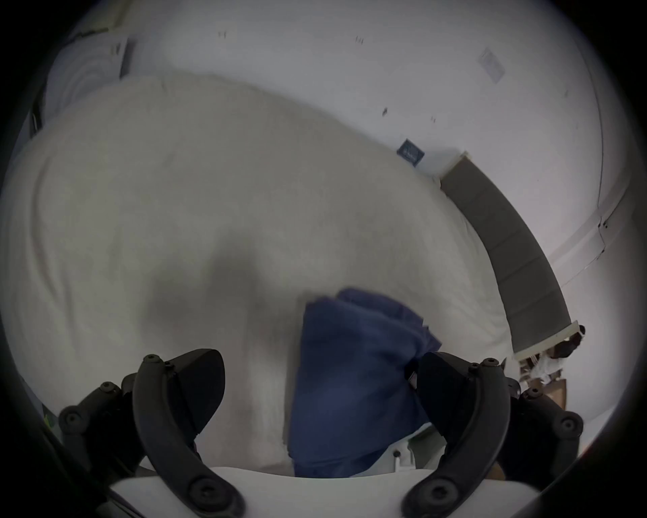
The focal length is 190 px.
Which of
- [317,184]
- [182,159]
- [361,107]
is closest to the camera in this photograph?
[182,159]

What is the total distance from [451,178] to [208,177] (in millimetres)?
1318

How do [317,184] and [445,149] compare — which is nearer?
[317,184]

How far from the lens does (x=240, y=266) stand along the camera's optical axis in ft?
0.614

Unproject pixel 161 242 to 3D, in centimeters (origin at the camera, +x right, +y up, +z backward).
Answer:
(-16.6, 1.8, -15.0)

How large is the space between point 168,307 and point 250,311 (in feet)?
0.259

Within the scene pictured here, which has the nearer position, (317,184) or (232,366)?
(232,366)

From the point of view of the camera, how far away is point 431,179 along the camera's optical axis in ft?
3.523

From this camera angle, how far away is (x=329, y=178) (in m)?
0.364

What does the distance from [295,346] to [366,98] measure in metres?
1.142

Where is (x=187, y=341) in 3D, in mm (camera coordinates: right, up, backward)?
(-115, -69, -127)

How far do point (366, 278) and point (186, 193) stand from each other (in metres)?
0.269

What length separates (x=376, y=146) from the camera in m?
0.813

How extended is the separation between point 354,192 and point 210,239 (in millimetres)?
302

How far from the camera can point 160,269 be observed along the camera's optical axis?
14.0cm

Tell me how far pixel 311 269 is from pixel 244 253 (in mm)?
81

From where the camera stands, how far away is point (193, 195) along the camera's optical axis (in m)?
0.196

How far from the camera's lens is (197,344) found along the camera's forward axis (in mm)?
130

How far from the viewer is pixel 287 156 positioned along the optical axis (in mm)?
339

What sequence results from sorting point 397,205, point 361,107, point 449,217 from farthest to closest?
point 361,107, point 449,217, point 397,205

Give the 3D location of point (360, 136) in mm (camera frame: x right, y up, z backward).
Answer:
(173, 576, -769)

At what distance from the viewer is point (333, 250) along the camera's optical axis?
0.265 meters

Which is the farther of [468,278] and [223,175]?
[468,278]
